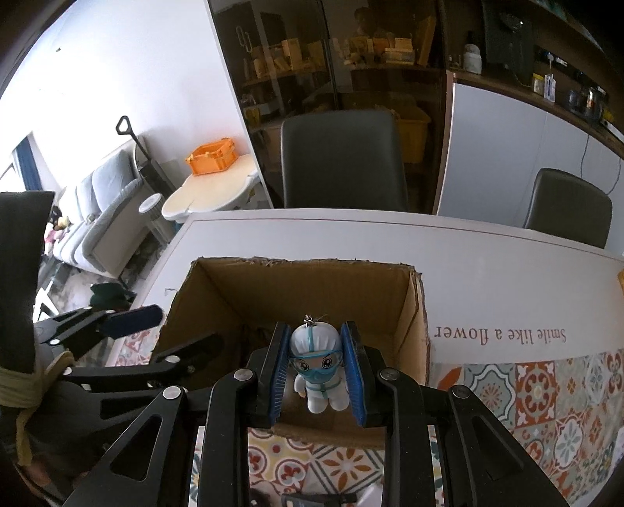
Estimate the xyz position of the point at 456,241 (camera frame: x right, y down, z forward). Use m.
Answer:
(0.260, -0.050, 0.390)

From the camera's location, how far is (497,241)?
1.224 ft

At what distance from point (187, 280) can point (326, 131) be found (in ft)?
2.068

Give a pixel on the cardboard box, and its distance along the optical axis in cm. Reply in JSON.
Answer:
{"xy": [413, 312], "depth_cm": 19.2}

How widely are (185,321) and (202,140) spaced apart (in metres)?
1.595

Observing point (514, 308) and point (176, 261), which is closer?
point (514, 308)

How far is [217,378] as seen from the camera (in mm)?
273

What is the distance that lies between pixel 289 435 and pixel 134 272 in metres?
2.121

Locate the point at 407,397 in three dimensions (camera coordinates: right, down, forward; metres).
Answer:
(0.028, 0.040, 0.062)

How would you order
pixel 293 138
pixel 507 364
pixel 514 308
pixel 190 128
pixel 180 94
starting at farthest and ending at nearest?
pixel 190 128, pixel 180 94, pixel 293 138, pixel 514 308, pixel 507 364

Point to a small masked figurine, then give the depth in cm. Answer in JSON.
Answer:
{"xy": [320, 370], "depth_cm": 10.1}

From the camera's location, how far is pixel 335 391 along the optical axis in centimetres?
10.9

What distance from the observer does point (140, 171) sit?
4.234 feet

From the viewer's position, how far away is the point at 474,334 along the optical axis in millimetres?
284

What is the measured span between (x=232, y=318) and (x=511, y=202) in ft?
3.498

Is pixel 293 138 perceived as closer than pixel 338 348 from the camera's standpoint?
No

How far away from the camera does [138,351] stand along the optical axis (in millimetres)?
353

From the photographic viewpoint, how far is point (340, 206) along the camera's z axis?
774mm

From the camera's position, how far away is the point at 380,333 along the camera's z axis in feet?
0.978
